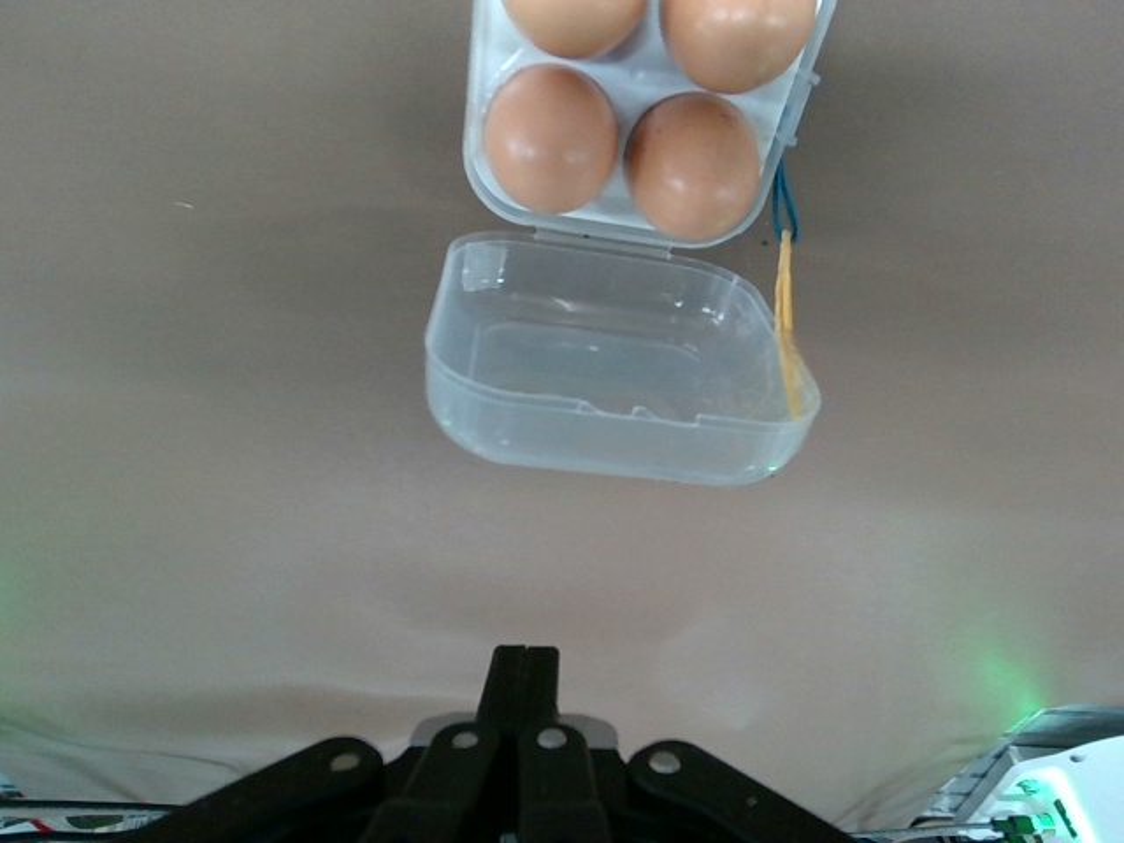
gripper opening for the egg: 42 mm.
